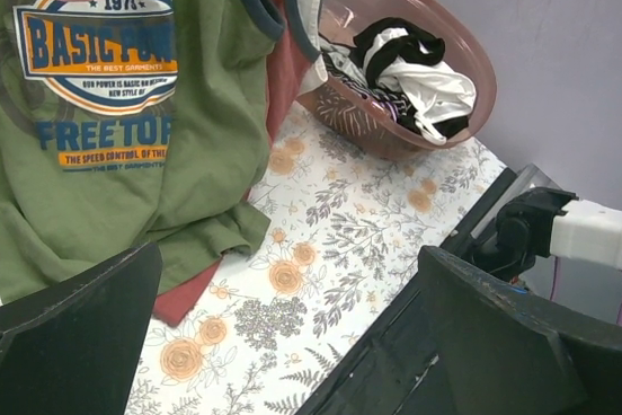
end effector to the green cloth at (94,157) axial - 216 mm.
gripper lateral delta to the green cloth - 188 mm left.
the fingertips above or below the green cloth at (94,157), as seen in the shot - Below.
